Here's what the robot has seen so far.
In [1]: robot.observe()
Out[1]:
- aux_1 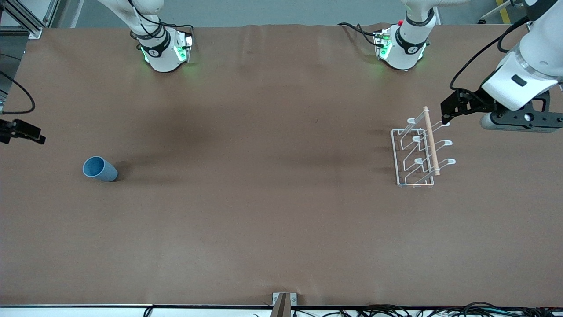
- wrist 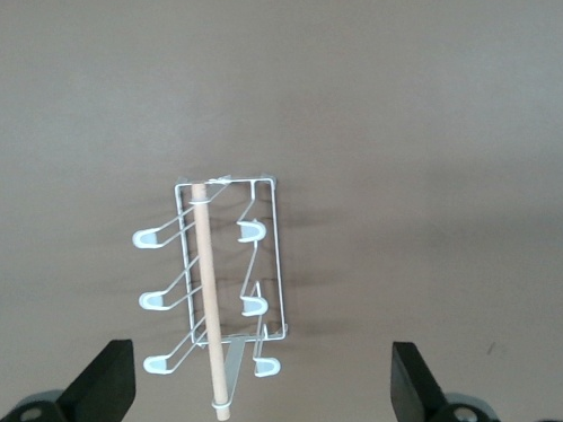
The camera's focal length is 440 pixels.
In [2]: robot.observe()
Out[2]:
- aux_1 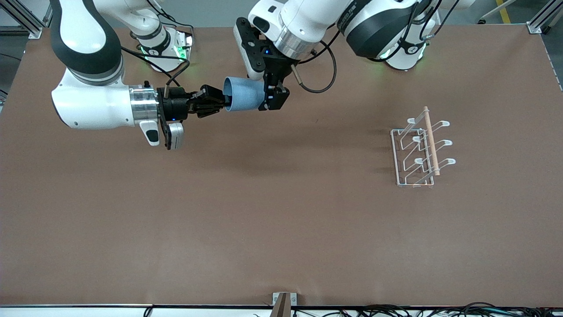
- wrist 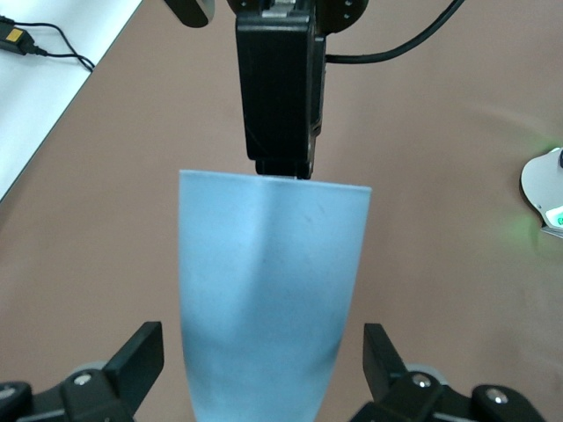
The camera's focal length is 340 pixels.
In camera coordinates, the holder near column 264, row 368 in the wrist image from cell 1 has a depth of 468 mm.
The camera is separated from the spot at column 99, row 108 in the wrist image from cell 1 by 583 mm.
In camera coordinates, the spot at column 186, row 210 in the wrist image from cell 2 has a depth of 144 mm.
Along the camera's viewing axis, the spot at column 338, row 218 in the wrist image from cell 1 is 599 mm out.
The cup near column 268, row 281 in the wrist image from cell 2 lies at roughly 139 mm from the camera.
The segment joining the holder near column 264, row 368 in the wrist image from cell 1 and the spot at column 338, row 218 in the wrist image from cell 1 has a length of 226 mm.
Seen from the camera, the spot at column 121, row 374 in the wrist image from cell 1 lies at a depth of 142 mm.
